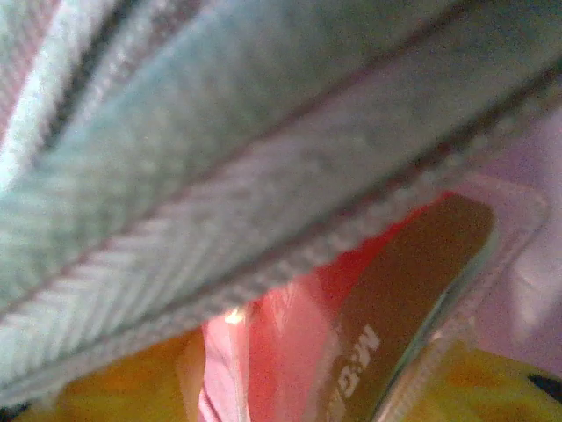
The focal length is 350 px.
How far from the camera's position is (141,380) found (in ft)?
0.21

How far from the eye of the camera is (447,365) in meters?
0.07

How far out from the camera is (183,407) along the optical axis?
0.254 ft

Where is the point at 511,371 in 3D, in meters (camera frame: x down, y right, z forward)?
(0.030, 0.044, 0.065)

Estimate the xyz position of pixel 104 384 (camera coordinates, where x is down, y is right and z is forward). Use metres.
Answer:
(0.030, -0.032, 0.061)

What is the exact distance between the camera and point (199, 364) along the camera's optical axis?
9.1cm

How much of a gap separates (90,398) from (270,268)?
40 millimetres

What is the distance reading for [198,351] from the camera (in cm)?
8.9

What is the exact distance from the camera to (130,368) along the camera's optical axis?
2.73 inches

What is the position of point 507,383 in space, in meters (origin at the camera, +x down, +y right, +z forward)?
(0.030, 0.040, 0.061)

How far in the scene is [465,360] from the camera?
71 mm

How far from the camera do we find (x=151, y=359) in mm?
71

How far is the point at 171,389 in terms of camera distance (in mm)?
70
